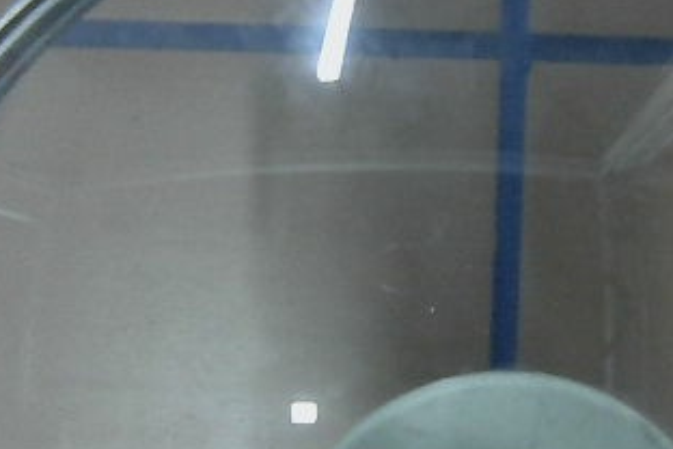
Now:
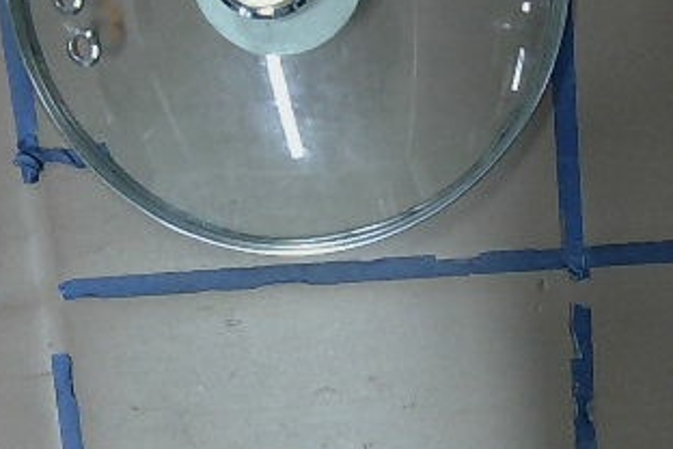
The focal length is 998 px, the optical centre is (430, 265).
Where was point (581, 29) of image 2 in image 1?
hidden
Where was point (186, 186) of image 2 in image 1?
out of view
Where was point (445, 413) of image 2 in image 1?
out of view
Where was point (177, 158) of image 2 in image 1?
out of view
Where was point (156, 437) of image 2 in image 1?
out of view
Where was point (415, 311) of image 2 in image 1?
out of view
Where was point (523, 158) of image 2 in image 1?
out of view
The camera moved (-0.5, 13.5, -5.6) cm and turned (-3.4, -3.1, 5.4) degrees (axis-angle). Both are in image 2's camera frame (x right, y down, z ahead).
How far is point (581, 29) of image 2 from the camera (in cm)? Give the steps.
Match in image 1: hidden, so can't triangulate
Depth by eye ≈ 43.1 cm
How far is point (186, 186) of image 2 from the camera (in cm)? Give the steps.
Match in image 1: out of view, so can't triangulate
Depth by eye ≈ 44.9 cm
